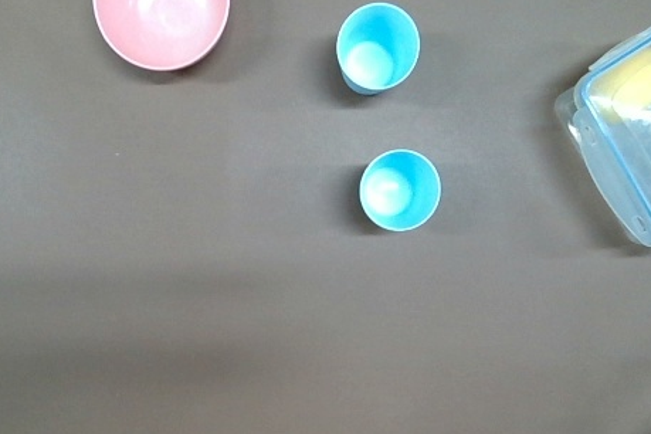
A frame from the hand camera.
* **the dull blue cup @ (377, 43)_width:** 3.2 inches
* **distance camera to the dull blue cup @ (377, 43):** 22.8 inches
